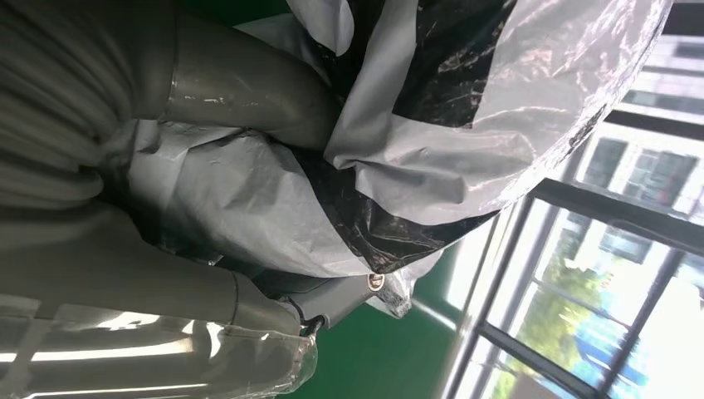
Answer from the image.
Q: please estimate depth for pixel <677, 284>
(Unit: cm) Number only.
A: 226
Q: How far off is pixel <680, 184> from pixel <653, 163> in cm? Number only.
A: 20
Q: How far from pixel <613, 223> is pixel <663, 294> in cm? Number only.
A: 53
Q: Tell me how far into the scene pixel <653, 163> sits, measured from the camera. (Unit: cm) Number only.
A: 243
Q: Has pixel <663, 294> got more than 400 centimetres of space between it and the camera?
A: nope
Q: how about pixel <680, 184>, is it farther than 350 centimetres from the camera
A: nope
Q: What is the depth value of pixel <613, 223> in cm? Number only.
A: 250
